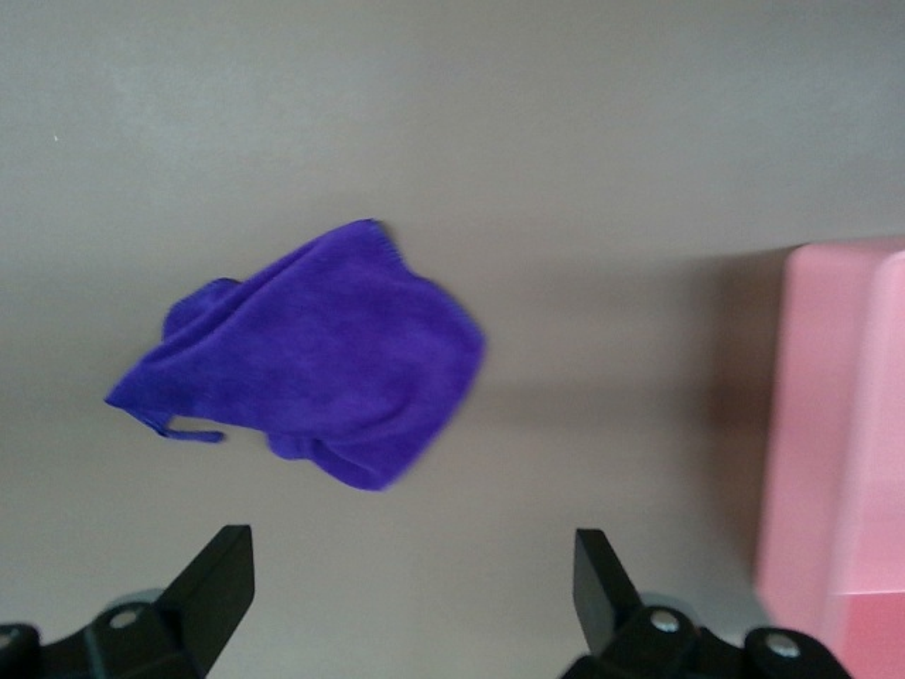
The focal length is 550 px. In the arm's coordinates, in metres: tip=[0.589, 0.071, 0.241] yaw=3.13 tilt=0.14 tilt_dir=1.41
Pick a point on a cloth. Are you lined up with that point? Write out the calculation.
Cloth: pixel (306, 352)
Going straight down, the gripper lands at: (444, 339)
Gap right in the image ≈ -0.100 m
Gap up in the image ≈ -0.007 m
Image right, in the arm's axes = (cos(yaw), sin(yaw)) = (cos(3.13), sin(3.13)) = (-1.000, 0.012)
Image up, in the arm's axes = (-sin(yaw), cos(yaw)) = (-0.012, -1.000)
Move = gap right × image right + gap up × image up = -0.100 × (-1.000, 0.012) + (-0.007) × (-0.012, -1.000) = (0.100, 0.006) m
Target = tip + move = (0.589, 0.071) + (0.100, 0.006) = (0.689, 0.077) m
Distance to move = √(0.100² + 0.006²) = 0.100 m
Lined up (within 0.02 m)? 0.100 ≥ 0.02, so no
